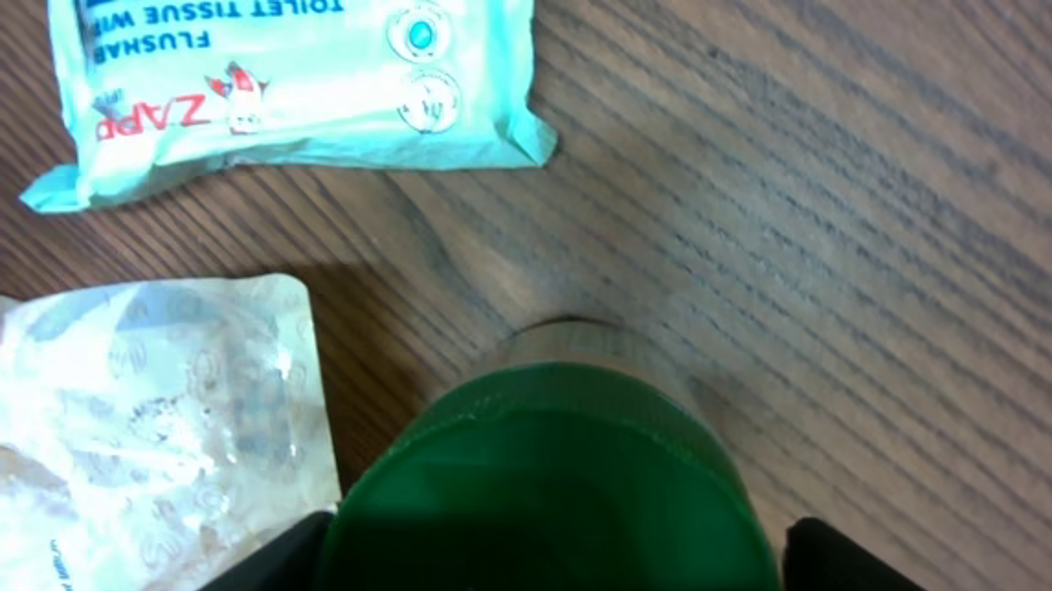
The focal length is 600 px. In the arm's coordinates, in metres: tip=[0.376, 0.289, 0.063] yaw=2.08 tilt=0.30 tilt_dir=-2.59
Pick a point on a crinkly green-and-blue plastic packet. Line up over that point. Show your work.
Crinkly green-and-blue plastic packet: pixel (217, 83)
Going straight down, the gripper lands at: (581, 546)
Gap right in the picture ≈ -0.080 m
Gap up in the picture ≈ 0.082 m
Picture right, in the arm's axes = (cos(yaw), sin(yaw)) = (cos(2.08), sin(2.08)) = (-0.487, 0.873)
Picture up, in the arm's axes = (-sin(yaw), cos(yaw)) = (-0.873, -0.487)
Move = gap right × picture right + gap up × picture up = -0.080 × (-0.487, 0.873) + 0.082 × (-0.873, -0.487) = (-0.033, -0.110) m
Target = tip + move = (0.376, 0.289) + (-0.033, -0.110) = (0.343, 0.179) m
Distance to move = √((-0.033)² + (-0.110)²) = 0.115 m
Lined up already (within 0.02 m)? 0.115 ≥ 0.02, so no
